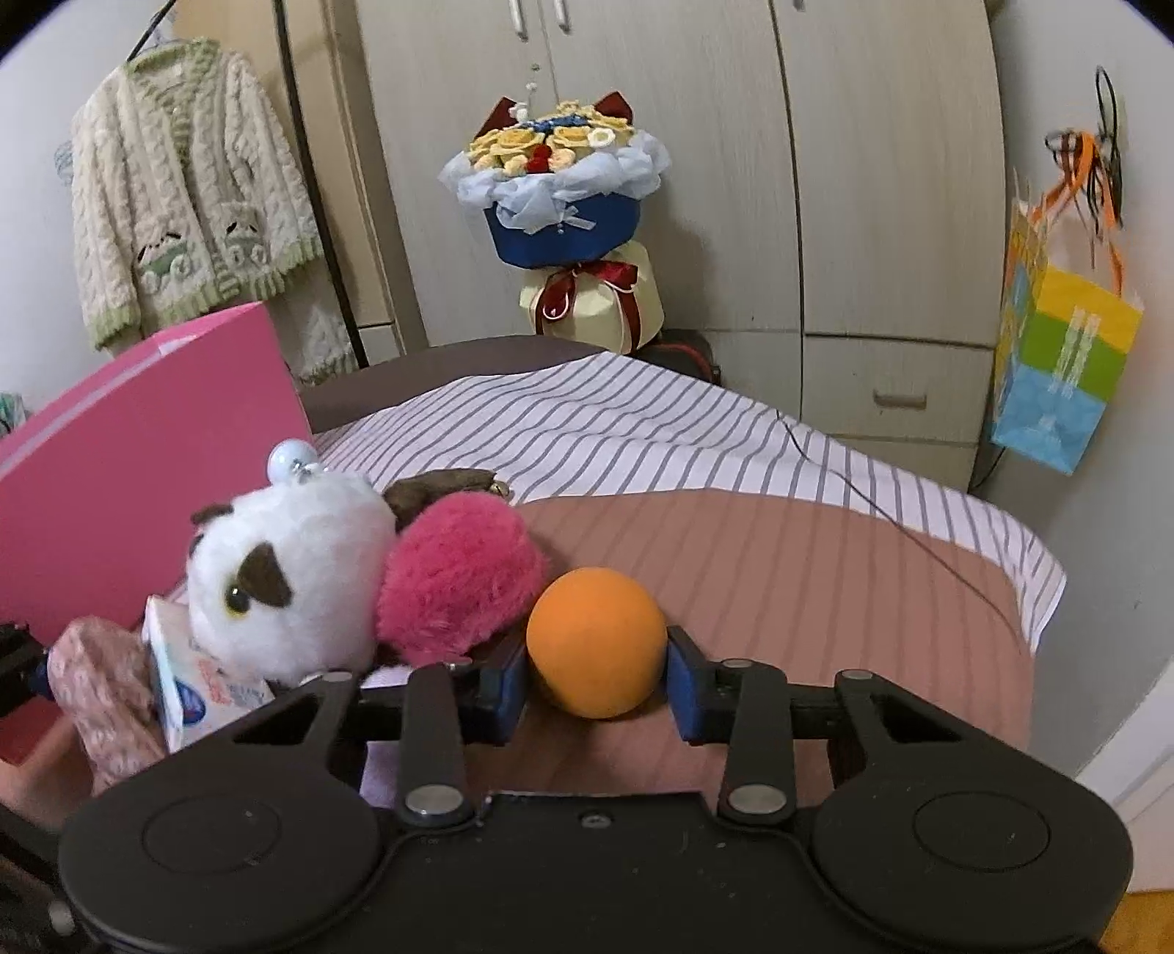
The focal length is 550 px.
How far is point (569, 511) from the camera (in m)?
0.23
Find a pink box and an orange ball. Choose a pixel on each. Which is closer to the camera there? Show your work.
Pink box: at (177, 428), depth ≈ 22.2 cm
Orange ball: at (596, 637), depth ≈ 12.6 cm
Compare the depths: 12.6 < 22.2
Closer to the camera: orange ball
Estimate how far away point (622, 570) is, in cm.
20.2
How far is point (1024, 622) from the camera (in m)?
0.18
